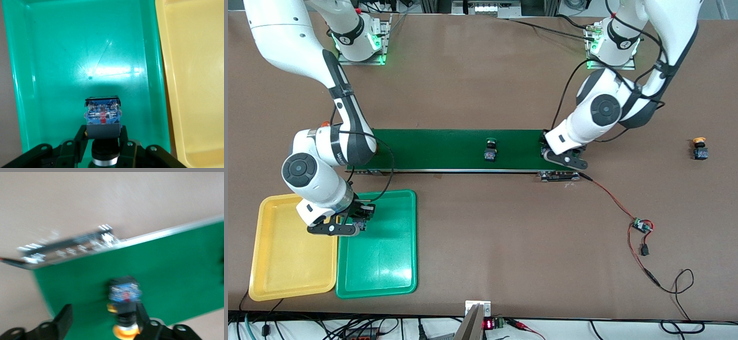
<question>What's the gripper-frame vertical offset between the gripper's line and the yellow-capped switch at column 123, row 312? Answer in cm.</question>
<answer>down by 1.4 centimetres</answer>
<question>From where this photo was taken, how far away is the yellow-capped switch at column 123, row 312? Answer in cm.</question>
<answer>18.4 centimetres</answer>
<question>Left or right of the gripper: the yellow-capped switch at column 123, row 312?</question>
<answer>right</answer>
